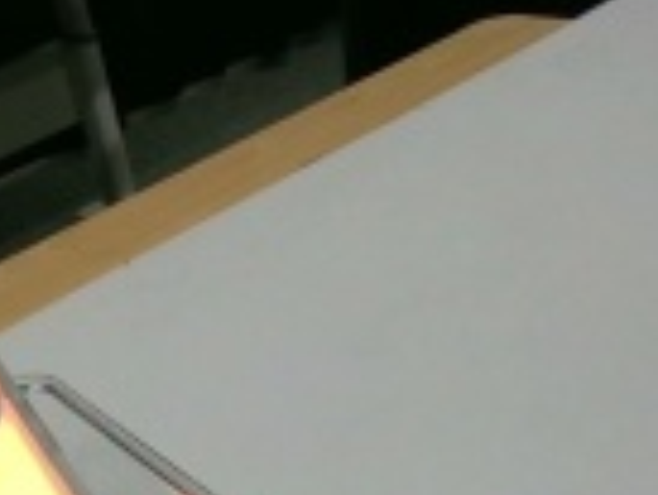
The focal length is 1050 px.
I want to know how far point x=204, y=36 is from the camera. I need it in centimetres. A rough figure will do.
256 centimetres.
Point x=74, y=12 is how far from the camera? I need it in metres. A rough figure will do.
1.78 metres.
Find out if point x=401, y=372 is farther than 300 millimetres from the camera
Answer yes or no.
Yes.
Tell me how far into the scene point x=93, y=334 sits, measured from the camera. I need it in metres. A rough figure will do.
0.41 metres.
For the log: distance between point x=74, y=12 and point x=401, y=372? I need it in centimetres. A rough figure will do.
155 centimetres.
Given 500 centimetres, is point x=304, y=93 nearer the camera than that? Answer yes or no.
Yes.
